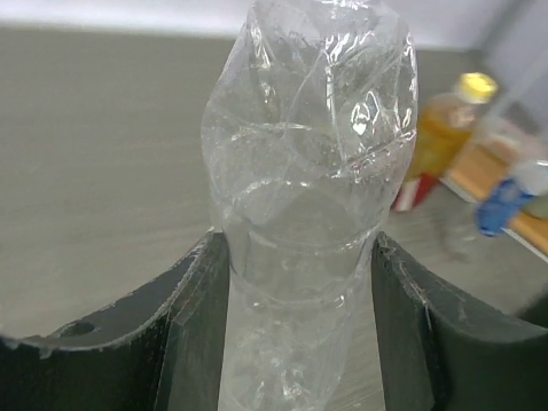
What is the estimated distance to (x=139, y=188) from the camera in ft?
1.524

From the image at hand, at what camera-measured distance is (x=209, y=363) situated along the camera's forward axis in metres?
0.111

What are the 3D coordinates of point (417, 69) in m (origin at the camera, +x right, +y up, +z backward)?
(0.261, 0.247, -0.788)

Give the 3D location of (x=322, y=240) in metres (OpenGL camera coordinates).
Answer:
(0.015, -0.011, -0.135)

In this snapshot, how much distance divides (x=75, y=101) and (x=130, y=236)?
184 millimetres

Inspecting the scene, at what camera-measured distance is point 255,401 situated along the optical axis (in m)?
0.186

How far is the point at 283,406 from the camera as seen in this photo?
0.191m

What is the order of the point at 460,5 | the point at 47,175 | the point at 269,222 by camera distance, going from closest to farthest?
the point at 269,222 < the point at 47,175 < the point at 460,5

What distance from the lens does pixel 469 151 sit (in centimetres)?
65.5

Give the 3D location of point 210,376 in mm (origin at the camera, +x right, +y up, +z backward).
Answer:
(-15, -42, -113)

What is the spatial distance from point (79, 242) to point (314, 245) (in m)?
0.333

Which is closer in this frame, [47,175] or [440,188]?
[47,175]

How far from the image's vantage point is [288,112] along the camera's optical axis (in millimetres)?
121

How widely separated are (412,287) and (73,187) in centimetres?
41.4

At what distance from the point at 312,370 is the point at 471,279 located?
0.407 m

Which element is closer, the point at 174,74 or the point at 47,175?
the point at 47,175

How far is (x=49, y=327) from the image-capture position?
365 mm

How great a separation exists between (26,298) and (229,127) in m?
0.318

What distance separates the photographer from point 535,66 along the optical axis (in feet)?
2.706

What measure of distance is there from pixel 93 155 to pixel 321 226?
1.304 feet

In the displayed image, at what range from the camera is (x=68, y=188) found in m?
0.442

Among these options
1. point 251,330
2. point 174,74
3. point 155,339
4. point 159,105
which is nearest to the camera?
point 155,339

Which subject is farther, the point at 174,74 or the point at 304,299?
the point at 174,74
